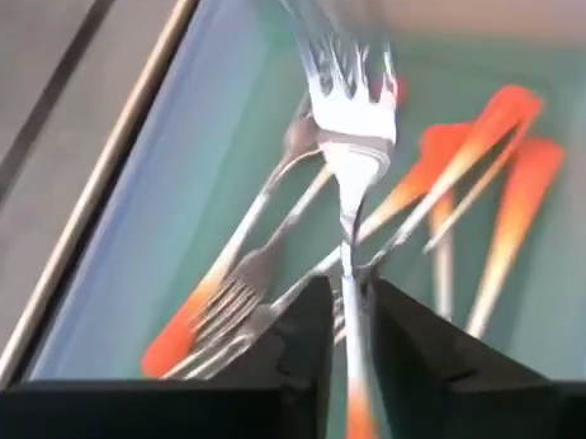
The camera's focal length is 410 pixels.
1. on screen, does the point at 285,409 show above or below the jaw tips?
Below
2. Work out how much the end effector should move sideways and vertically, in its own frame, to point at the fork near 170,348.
8.4 cm to the left, 7.8 cm down
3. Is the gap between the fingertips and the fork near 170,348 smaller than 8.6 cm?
No
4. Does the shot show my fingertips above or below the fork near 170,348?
Above
